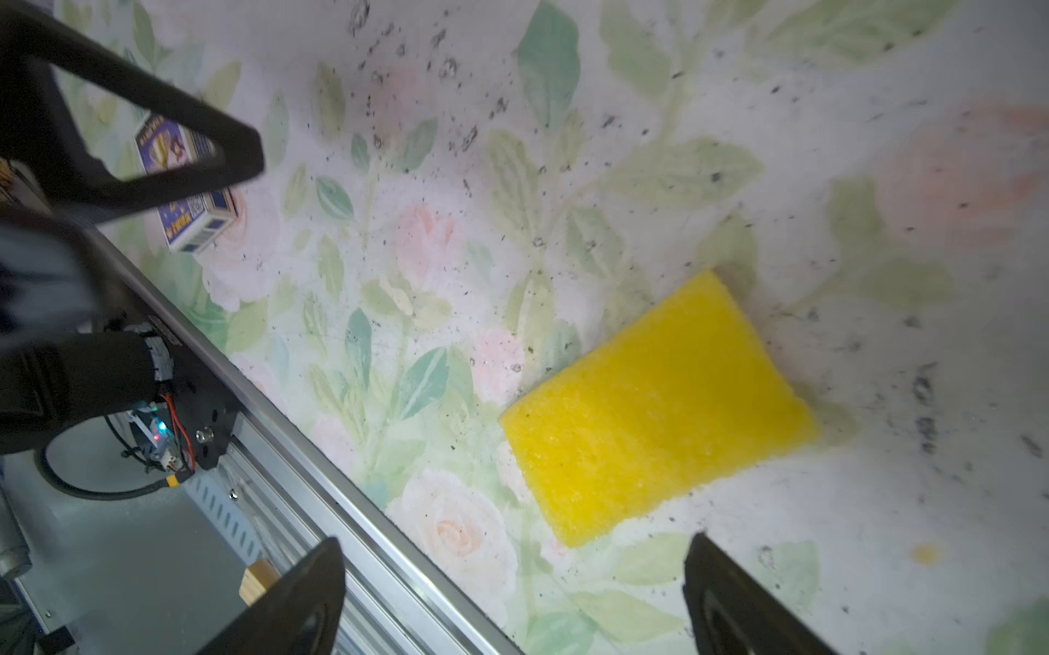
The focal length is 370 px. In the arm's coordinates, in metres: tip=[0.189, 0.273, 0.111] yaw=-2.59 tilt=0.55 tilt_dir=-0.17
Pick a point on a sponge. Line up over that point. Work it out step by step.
Sponge: at (659, 419)
Where the gripper would land: (585, 443)
Gap right in the picture: about 0.031 m
Gap up in the picture: about 0.015 m
Picture right, in the arm's axes = (cos(yaw), sin(yaw)) = (cos(-2.59), sin(-2.59)) = (-0.852, -0.524)
Picture up, in the arm's axes = (-sin(yaw), cos(yaw)) = (0.524, -0.852)
Move = gap right * picture right + gap up * picture up = 0.031 * (-0.852, -0.524) + 0.015 * (0.524, -0.852) = (-0.019, -0.029) m
Goal = tip + move = (0.189, 0.273) + (-0.019, -0.029) = (0.170, 0.244) m
Distance to move = sqrt((-0.019)^2 + (-0.029)^2) = 0.035 m
Lined up before moving (within 0.02 m)? 0.035 >= 0.02, so no
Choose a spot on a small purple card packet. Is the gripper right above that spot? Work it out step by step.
Small purple card packet: at (182, 223)
Where the gripper would land: (585, 443)
Gap right in the picture: about -0.293 m
Gap up in the picture: about 0.115 m
Picture right, in the arm's axes = (cos(yaw), sin(yaw)) = (cos(-2.59), sin(-2.59)) = (-0.852, -0.524)
Picture up, in the arm's axes = (-sin(yaw), cos(yaw)) = (0.524, -0.852)
Move = gap right * picture right + gap up * picture up = -0.293 * (-0.852, -0.524) + 0.115 * (0.524, -0.852) = (0.310, 0.056) m
Goal = tip + move = (0.189, 0.273) + (0.310, 0.056) = (0.499, 0.329) m
Distance to move = sqrt(0.310^2 + 0.056^2) = 0.315 m
Lined up (within 0.02 m)? 0.315 >= 0.02, so no
